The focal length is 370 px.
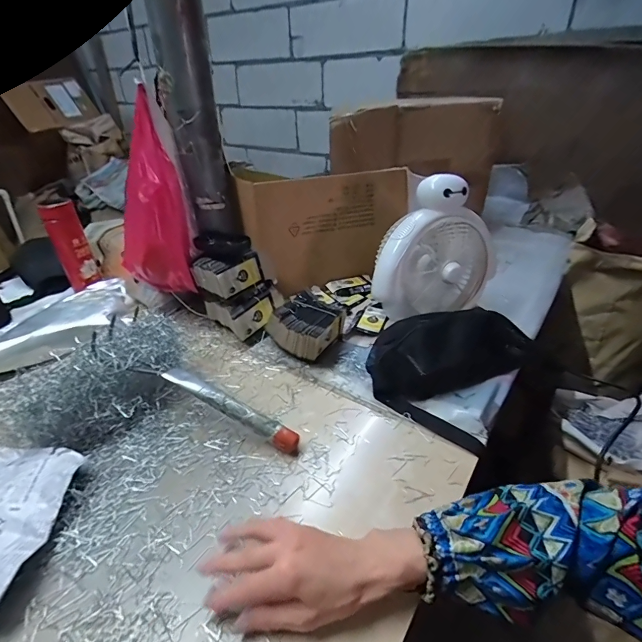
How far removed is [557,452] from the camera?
2.464 feet

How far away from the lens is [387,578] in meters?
0.317

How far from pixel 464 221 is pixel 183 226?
1.640 feet

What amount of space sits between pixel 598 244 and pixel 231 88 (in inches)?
78.90

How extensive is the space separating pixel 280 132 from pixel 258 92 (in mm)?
238

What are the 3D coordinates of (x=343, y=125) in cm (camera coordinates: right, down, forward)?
(6.3, -54.7, 104.4)

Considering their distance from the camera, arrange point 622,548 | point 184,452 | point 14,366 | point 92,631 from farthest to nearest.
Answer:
point 14,366 → point 184,452 → point 92,631 → point 622,548

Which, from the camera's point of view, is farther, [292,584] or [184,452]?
[184,452]

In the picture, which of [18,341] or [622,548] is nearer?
[622,548]

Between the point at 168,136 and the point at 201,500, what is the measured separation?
58.4cm

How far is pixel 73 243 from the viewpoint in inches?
30.92

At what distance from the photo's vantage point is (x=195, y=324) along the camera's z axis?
2.515 ft

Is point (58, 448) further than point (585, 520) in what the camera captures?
Yes

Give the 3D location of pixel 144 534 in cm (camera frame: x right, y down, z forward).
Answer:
(-19.0, 23.0, 40.3)

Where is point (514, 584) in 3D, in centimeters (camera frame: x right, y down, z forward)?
(15.8, 21.4, 30.4)

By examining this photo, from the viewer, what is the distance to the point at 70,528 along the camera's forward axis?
404 millimetres

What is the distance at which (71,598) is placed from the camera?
1.160 ft

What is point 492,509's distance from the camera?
13.58 inches

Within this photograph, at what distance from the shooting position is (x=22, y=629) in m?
0.335

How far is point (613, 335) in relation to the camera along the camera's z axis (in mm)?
1008

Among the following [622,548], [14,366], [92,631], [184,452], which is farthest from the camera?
[14,366]

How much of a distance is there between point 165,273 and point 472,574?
2.110 feet

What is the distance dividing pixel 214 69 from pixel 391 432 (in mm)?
2322
